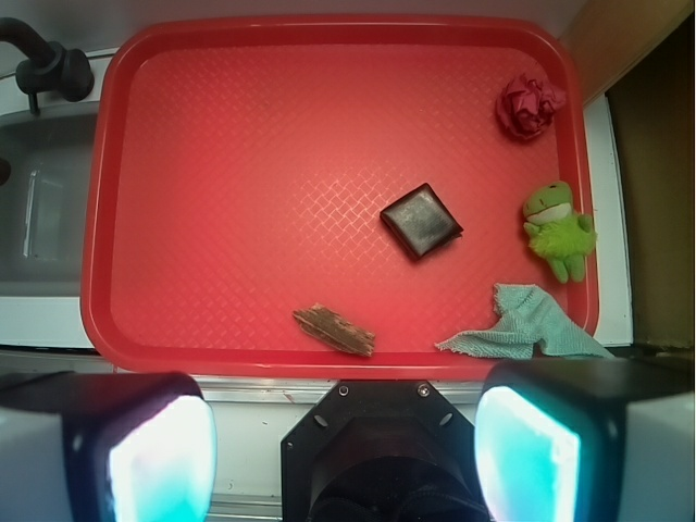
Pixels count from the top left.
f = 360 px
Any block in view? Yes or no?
yes
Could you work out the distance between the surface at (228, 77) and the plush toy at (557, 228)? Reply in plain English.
Around 0.309 metres.
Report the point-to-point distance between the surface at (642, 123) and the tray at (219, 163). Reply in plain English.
I'd say 0.364 metres.
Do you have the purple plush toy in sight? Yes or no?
no
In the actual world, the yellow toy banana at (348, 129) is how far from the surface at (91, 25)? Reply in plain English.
I can't find the yellow toy banana in this picture.
